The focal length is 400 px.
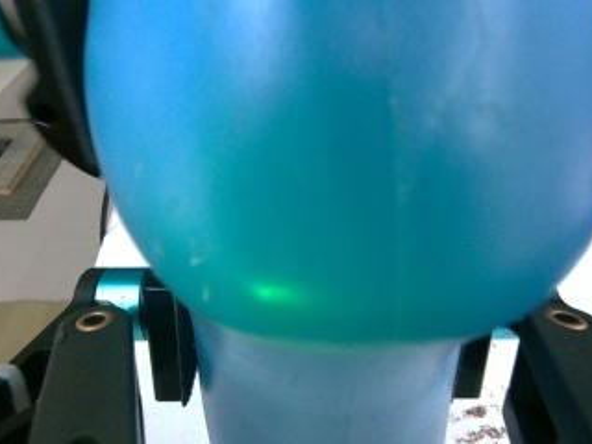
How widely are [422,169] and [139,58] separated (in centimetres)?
3.6

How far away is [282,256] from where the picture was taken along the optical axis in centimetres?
5.1

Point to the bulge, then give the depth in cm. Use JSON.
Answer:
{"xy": [357, 184], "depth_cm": 4.9}

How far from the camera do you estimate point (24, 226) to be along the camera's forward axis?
97.9 centimetres

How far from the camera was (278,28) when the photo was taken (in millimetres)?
44

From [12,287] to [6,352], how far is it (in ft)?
2.064

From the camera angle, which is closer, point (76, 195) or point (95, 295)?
point (95, 295)

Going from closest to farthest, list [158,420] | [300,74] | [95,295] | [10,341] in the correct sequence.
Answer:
1. [300,74]
2. [95,295]
3. [158,420]
4. [10,341]

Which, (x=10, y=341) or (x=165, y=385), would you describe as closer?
(x=165, y=385)

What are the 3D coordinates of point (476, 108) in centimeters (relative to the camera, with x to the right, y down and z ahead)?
(2.1, -1.3, 4.9)

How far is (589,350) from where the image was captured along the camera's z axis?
68 millimetres

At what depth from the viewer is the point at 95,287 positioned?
0.263ft

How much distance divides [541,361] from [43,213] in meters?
1.188

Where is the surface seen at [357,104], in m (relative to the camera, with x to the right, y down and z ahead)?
(0.007, -0.013, 0.047)

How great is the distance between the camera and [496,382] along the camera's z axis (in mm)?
242

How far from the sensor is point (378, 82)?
0.153 feet

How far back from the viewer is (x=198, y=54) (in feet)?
0.150

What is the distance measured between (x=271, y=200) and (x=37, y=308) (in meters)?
0.432
